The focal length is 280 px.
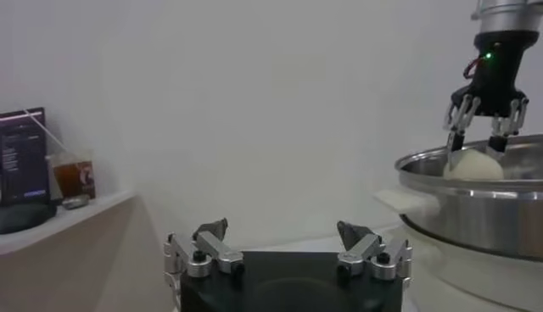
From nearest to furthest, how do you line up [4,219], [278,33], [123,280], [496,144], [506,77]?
[506,77] < [496,144] < [4,219] < [278,33] < [123,280]

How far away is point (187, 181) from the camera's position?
2.443ft

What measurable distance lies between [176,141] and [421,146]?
63.4 centimetres

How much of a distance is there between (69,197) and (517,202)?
76.0 centimetres

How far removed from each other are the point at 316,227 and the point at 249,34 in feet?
1.734

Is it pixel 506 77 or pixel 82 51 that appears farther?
pixel 82 51

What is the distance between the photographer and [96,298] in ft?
2.630

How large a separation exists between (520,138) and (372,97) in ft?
1.064

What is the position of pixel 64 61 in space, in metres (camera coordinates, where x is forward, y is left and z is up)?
(0.715, 0.539, 0.248)

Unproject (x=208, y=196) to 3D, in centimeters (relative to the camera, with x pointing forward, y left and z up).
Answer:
(74.8, 17.3, -10.5)

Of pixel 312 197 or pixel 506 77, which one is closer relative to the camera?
pixel 506 77

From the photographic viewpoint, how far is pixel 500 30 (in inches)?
13.52

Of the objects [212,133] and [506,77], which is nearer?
[506,77]

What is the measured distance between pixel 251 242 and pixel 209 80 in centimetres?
44.3

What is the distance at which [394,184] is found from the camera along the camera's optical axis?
730 millimetres

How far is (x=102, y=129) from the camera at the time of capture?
0.734 m

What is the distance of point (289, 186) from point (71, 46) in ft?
2.194

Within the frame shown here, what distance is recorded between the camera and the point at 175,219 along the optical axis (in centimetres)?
76.0

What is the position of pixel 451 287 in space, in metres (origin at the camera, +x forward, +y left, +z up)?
(0.327, -0.212, -0.155)

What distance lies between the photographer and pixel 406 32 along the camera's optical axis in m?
0.680

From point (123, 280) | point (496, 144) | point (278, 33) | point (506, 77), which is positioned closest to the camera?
point (506, 77)

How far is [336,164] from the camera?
0.727 metres

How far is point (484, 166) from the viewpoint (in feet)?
1.208
